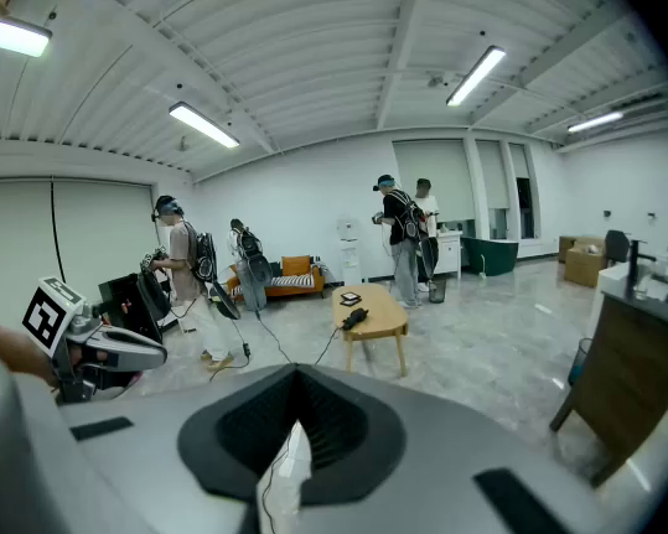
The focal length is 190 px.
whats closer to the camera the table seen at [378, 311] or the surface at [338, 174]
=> The table seen at [378, 311] is nearer.
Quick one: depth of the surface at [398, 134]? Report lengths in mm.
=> Looks like 2971 millimeters.
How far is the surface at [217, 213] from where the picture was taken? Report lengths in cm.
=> It's about 318 centimeters away.
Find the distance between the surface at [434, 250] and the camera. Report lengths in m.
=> The surface at [434, 250] sits about 2.53 meters away.
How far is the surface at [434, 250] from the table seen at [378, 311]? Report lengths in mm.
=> About 1746 millimeters apart.
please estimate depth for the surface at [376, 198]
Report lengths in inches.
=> Estimated at 124 inches.
